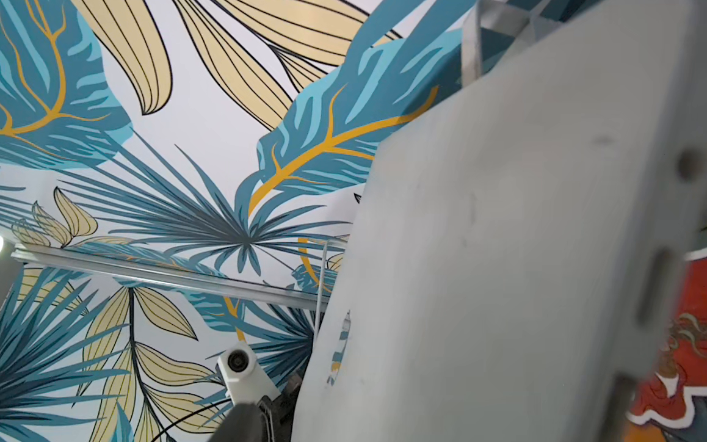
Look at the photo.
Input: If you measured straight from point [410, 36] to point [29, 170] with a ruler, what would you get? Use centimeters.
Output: about 57.0 centimeters
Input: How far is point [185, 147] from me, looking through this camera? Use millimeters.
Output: about 450 millimeters
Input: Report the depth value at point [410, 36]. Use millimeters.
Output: about 264 millimeters
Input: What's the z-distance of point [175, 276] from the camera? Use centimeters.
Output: about 96.6 centimeters
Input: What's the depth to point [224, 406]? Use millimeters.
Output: about 937 millimeters
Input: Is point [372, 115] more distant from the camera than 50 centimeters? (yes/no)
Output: no
